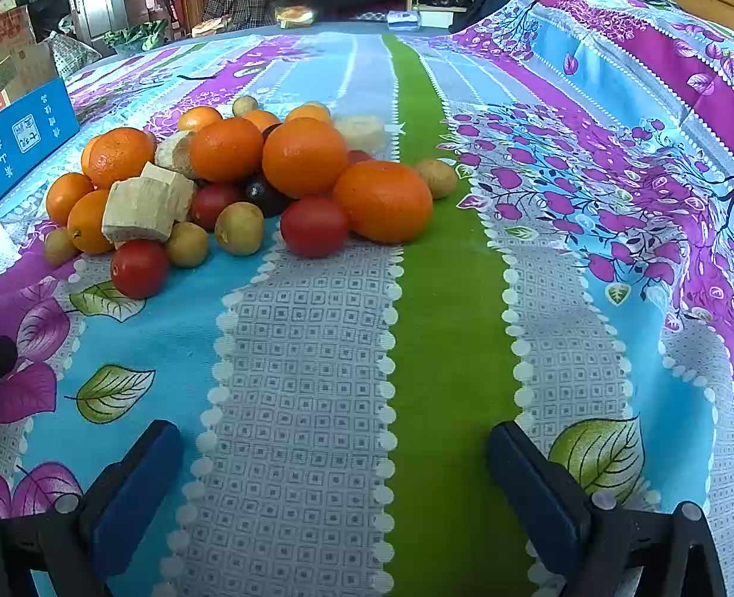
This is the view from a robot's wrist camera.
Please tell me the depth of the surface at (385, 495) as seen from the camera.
0.091 meters.
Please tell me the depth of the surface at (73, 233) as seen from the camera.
0.143 meters.
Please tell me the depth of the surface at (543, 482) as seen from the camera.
0.070 meters.
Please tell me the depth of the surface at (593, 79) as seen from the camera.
0.400 meters.
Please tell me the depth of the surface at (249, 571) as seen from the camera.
0.072 meters.
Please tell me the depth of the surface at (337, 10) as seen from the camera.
1.123 meters.
